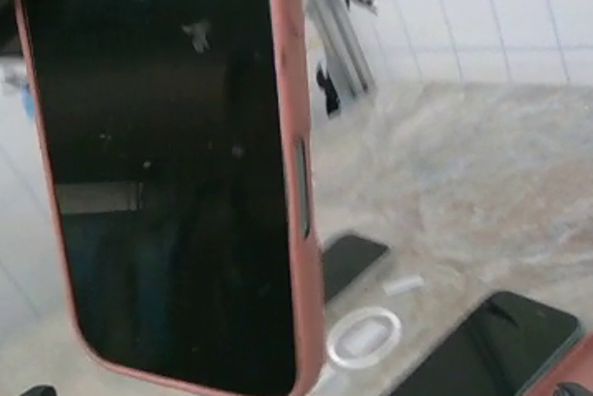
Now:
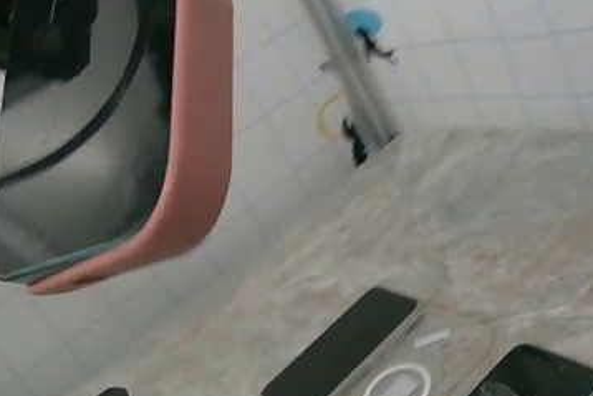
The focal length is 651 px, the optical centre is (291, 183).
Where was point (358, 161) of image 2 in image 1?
[330, 111]
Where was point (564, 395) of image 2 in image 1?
[537, 340]
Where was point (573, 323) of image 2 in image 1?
[552, 271]
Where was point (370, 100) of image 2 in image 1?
[347, 49]
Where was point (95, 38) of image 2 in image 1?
moved
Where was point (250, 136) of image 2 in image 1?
hidden
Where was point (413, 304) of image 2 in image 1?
[383, 250]
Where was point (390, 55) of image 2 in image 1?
[370, 3]
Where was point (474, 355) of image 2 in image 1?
[447, 301]
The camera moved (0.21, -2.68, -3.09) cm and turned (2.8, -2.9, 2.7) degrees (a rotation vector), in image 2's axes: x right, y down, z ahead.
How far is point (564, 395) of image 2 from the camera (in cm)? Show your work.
Match in image 1: (537, 340)
Lens distortion: small
Without the rotation = (537, 340) rotated by (-2.8, 2.9, -2.7) degrees = (587, 365)
Parallax in y = 365 - 395 = -30 px
Pixels from centre = 365 - 183 = 182 px
Depth = (focal length × move down - pixels from centre × move ahead) / parallax = (651 × (-2.68) - 182 × (-3.09)) / (-30) = (-1744.68 - (-562.38)) / (-30) = -1182.3 / (-30) = 39.4 cm
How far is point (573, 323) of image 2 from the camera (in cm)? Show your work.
Match in image 1: (552, 271)
Lens distortion: small
Without the rotation = (552, 271) rotated by (-2.8, 2.9, -2.7) degrees = (598, 292)
Parallax in y = 292 - 323 = -31 px
Pixels from centre = 292 - 183 = 109 px
Depth = (focal length × move down - pixels from centre × move ahead) / parallax = (651 × (-2.68) - 109 × (-3.09)) / (-31) = (-1744.68 - (-336.81)) / (-31) = -1407.87 / (-31) = 45.4 cm
